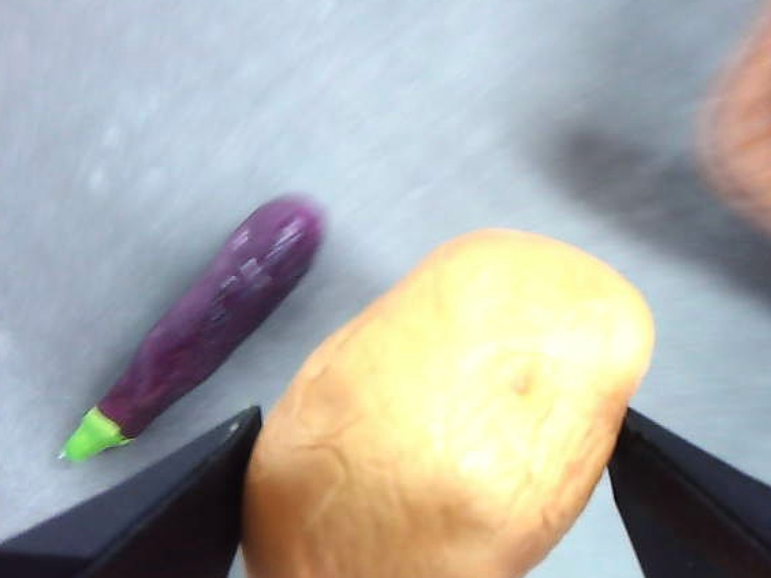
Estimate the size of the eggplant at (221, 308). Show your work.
Actual size ≈ 16.0 cm
Endpoints: (102, 450), (312, 202)
Apparent size = sqrt((312 - 102)^2 + (450 - 202)^2) = 325 px
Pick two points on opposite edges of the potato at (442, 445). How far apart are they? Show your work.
Actual size ≈ 5.1 cm
Endpoints: (311, 355), (565, 531)
Apparent size = sqrt((565 - 311)^2 + (531 - 355)^2) = 309 px
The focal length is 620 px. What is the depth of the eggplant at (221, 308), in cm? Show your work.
Depth = focal length * actual size / apparent size = 620 * 16.0 / 325 = 30.5 cm
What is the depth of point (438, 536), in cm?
8.7
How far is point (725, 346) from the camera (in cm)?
33.3
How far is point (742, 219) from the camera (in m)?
0.357
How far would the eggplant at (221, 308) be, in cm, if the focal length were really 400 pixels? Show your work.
Depth = focal length * actual size / apparent size = 400 * 16.0 / 325 = 19.7 cm
